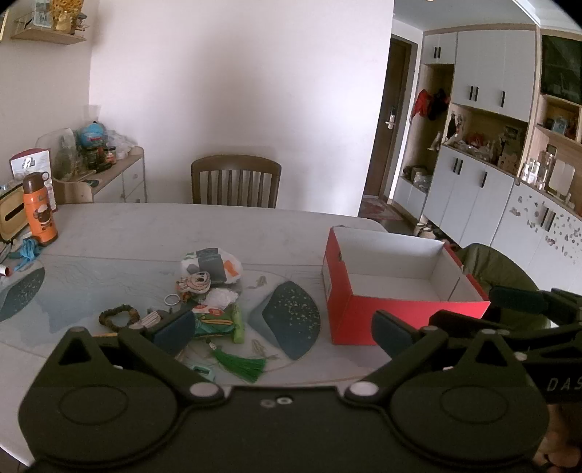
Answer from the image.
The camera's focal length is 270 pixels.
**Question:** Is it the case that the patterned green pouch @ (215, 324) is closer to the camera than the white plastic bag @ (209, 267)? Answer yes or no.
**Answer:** yes

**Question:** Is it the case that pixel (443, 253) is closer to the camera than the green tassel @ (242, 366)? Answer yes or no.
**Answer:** no

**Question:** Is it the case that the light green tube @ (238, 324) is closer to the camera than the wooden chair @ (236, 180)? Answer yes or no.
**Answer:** yes

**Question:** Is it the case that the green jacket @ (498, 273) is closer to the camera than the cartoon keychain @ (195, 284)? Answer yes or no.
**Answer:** no

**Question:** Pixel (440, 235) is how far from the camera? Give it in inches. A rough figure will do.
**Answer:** Roughly 93 inches.

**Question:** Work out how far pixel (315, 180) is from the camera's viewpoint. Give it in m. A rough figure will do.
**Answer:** About 1.49 metres.

